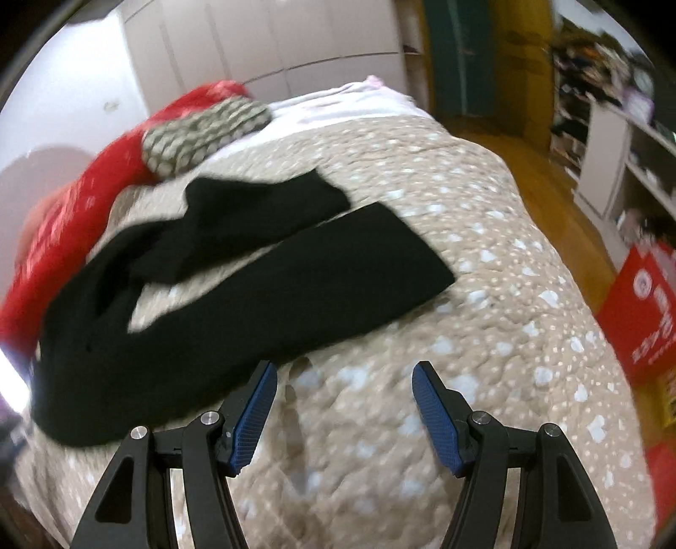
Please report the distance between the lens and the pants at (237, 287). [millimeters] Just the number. 184
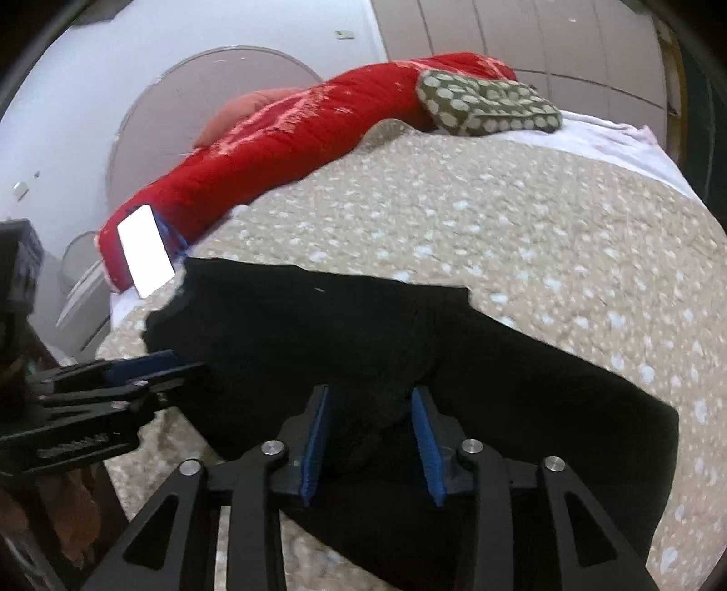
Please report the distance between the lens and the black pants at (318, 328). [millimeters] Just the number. 168
